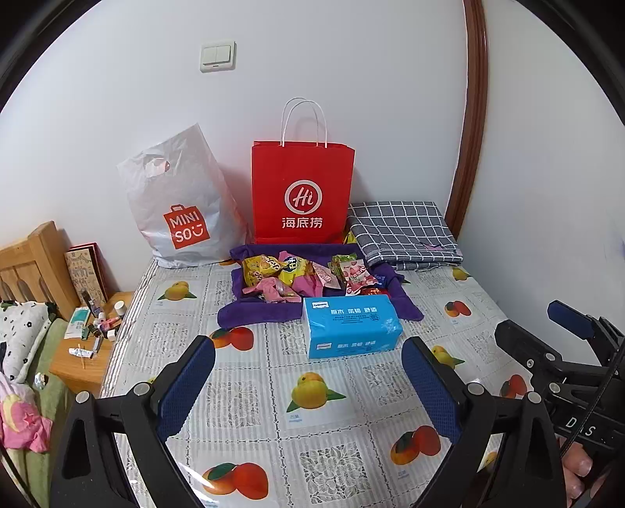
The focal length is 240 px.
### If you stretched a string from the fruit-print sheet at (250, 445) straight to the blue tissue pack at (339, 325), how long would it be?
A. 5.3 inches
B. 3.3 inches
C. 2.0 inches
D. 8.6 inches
D

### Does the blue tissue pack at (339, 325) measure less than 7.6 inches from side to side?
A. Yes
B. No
A

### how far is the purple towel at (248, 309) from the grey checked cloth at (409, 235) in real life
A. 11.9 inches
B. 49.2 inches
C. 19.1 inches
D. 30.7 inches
C

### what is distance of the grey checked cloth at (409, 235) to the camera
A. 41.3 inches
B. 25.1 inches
B

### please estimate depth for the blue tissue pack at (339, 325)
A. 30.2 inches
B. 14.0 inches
B

